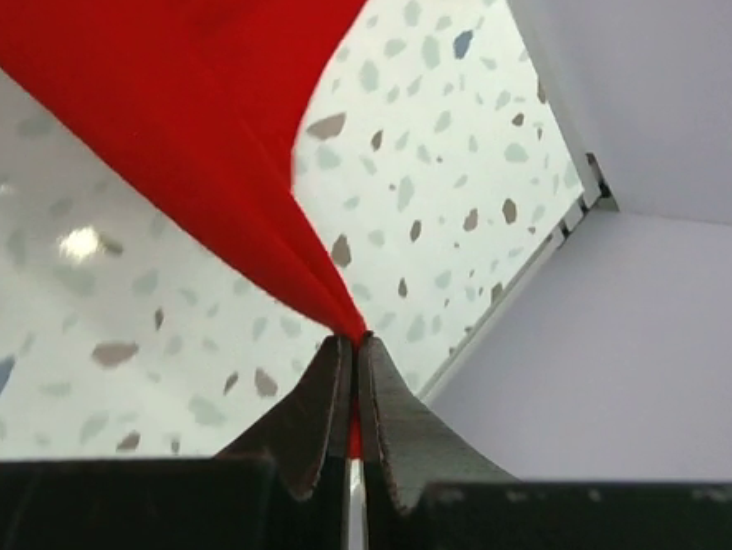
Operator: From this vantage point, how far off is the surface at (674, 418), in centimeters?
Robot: 41 centimeters
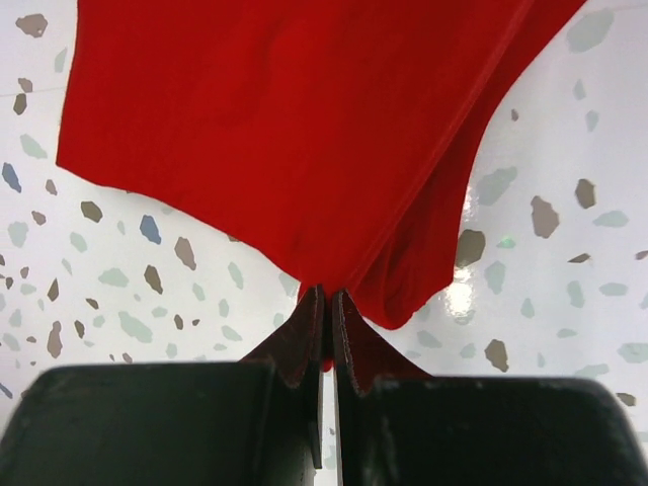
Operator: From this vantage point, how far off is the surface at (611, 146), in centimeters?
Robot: 18 centimeters
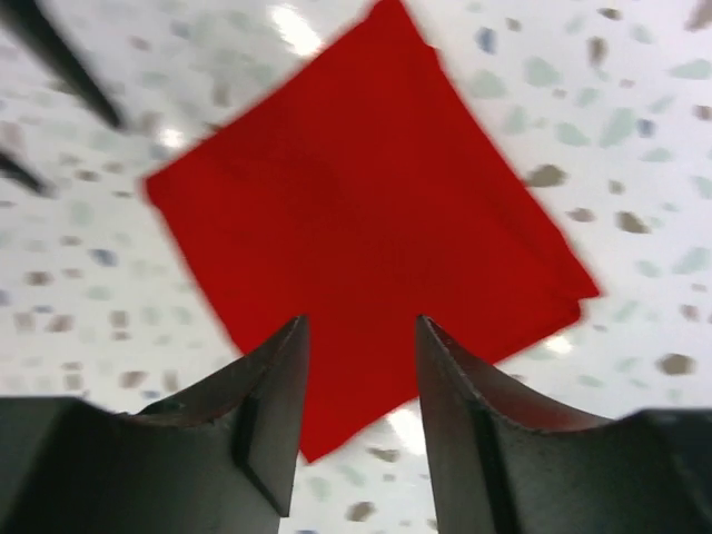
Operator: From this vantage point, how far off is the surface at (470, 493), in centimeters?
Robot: 7 centimeters
